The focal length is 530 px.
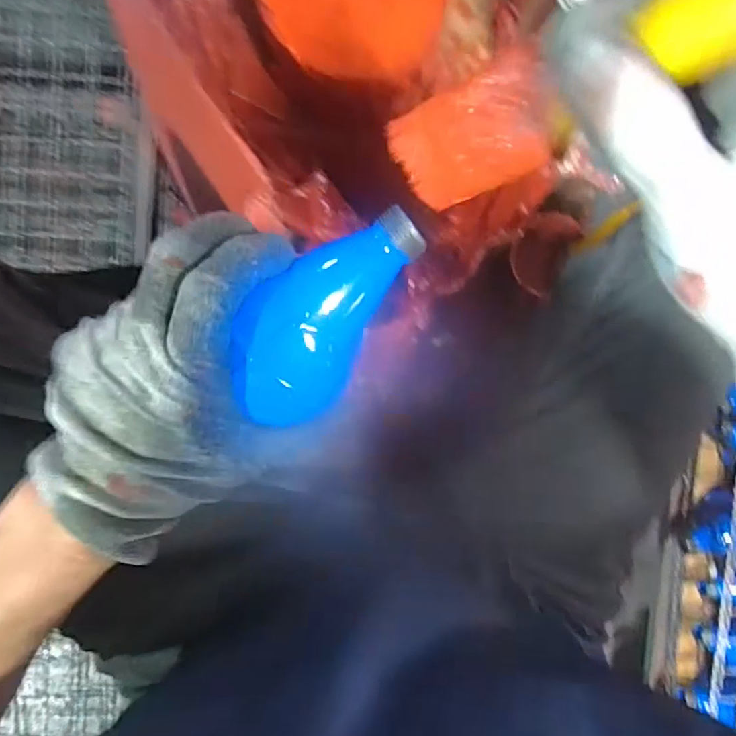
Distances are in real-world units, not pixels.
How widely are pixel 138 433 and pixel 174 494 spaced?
38 millimetres

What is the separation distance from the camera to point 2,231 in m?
0.672

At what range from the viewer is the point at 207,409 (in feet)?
0.781

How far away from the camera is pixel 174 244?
23.1 cm

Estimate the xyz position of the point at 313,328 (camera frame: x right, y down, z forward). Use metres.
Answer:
(-0.024, -0.018, 0.253)

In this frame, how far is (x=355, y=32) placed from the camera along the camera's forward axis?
1.597ft

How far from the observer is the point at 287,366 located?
10.02 inches

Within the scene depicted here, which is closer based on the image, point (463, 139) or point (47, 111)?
point (463, 139)

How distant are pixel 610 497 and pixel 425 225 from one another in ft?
1.305

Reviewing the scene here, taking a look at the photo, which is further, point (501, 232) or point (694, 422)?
point (501, 232)

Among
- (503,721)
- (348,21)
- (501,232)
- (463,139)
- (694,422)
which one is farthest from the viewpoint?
(501,232)

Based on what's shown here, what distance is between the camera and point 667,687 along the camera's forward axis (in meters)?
0.646

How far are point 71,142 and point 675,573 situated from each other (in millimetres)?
911

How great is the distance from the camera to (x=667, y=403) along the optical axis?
1.200ft

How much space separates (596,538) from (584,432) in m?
0.082

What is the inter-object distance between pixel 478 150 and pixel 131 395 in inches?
6.57

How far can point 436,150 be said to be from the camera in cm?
19.8

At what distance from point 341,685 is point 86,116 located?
0.677 metres

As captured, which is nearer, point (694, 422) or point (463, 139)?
point (463, 139)

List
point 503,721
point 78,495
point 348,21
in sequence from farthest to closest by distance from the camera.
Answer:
point 348,21
point 78,495
point 503,721

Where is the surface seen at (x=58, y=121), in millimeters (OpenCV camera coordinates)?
(-346, -275, 660)

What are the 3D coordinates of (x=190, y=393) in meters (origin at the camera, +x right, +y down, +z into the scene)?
(-0.073, 0.012, 0.227)

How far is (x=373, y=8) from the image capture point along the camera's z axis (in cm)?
48.1
